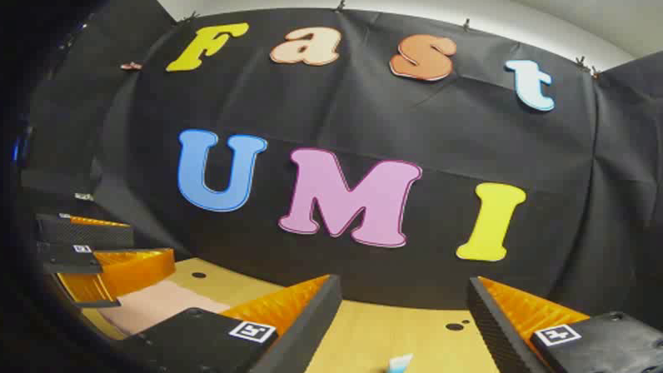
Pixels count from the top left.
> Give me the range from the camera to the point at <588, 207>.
510 millimeters
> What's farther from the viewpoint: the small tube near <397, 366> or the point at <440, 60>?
the point at <440, 60>
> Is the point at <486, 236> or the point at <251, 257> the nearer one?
the point at <486, 236>
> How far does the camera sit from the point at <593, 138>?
503 millimeters
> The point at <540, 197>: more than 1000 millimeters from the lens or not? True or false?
false
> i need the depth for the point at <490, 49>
601 millimeters
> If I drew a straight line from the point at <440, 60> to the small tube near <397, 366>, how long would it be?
943 millimeters
